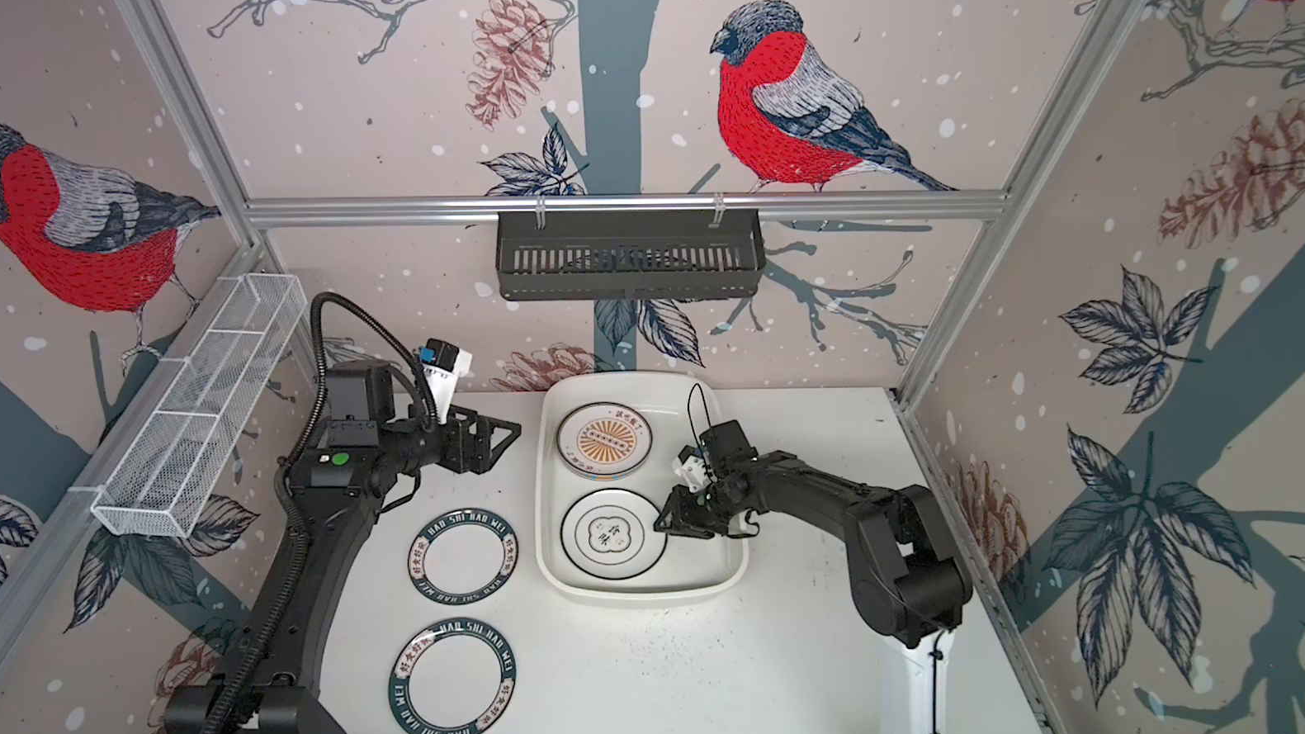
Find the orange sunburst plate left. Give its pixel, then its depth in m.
(597, 439), 1.133 m
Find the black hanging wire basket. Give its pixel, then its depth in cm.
(541, 254), 95.6 cm
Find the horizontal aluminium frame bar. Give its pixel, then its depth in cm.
(522, 204), 93.8 cm
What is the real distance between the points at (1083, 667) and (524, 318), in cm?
102.4
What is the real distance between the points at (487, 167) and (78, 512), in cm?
69.4
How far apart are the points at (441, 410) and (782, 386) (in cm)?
81.0
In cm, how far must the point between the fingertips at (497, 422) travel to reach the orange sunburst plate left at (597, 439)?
37.4
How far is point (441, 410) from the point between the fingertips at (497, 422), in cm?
9.9
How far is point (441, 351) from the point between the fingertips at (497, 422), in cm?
14.1
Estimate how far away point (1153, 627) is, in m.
0.711
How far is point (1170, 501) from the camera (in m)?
0.682
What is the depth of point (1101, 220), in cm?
76.9
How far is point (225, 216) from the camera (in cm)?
92.7
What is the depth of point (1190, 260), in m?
0.651
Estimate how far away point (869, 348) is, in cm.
119.8
